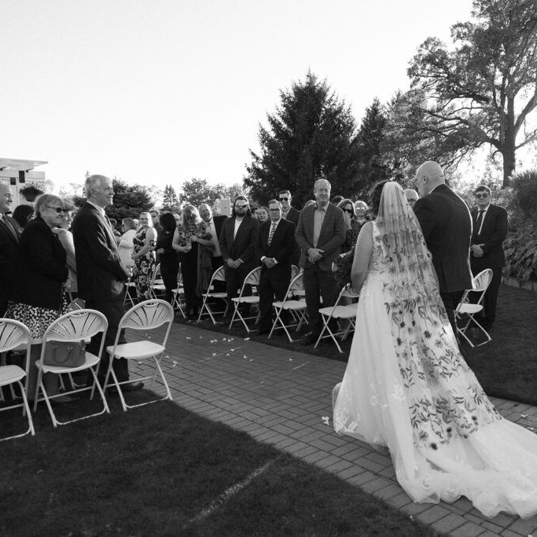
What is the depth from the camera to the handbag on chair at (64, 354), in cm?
457.8
